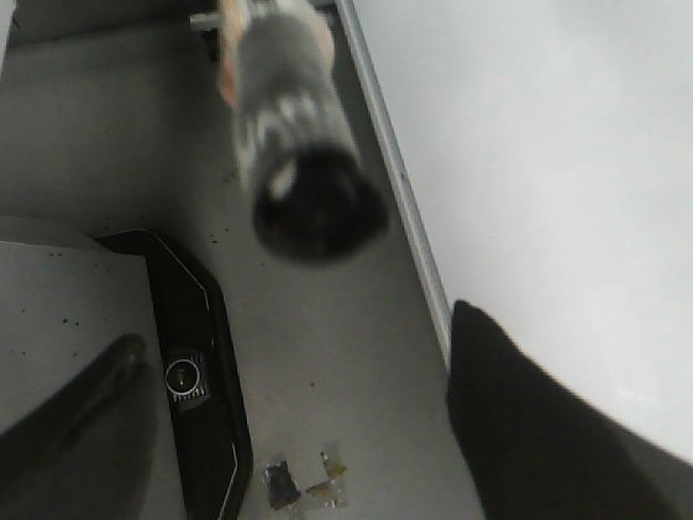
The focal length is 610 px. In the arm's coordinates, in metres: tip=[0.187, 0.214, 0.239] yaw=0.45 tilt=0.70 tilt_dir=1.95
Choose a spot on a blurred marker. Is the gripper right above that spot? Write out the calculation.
Blurred marker: pixel (292, 137)
Going straight down, the gripper lands at: (273, 423)
Error right in the picture ≈ -0.004 m
Error up in the picture ≈ 0.036 m
Picture right, in the arm's axes = (cos(yaw), sin(yaw)) = (cos(0.45), sin(0.45)) = (0.900, 0.435)
Picture up, in the arm's axes = (-sin(yaw), cos(yaw)) = (-0.435, 0.900)
Move = error right * picture right + error up * picture up = -0.004 * (0.900, 0.435) + 0.036 * (-0.435, 0.900) = (-0.019, 0.031) m
Target = tip + move = (0.187, 0.214) + (-0.019, 0.031) = (0.168, 0.245) m
Length of the move = sqrt((-0.019)^2 + 0.031^2) = 0.036 m
Lined up (within 0.02 m)? 0.036 >= 0.02, so no
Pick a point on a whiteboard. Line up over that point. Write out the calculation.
Whiteboard: pixel (545, 113)
Going straight down, the gripper lands at: (273, 423)
Error right in the picture ≈ 0.155 m
Error up in the picture ≈ 0.164 m
Picture right, in the arm's axes = (cos(yaw), sin(yaw)) = (cos(0.45), sin(0.45)) = (0.900, 0.435)
Picture up, in the arm's axes = (-sin(yaw), cos(yaw)) = (-0.435, 0.900)
Move = error right * picture right + error up * picture up = 0.155 * (0.900, 0.435) + 0.164 * (-0.435, 0.900) = (0.068, 0.215) m
Target = tip + move = (0.187, 0.214) + (0.068, 0.215) = (0.255, 0.429) m
Length of the move = sqrt(0.068^2 + 0.215^2) = 0.225 m
Lined up before the move (within 0.02 m)? 0.225 >= 0.02, so no
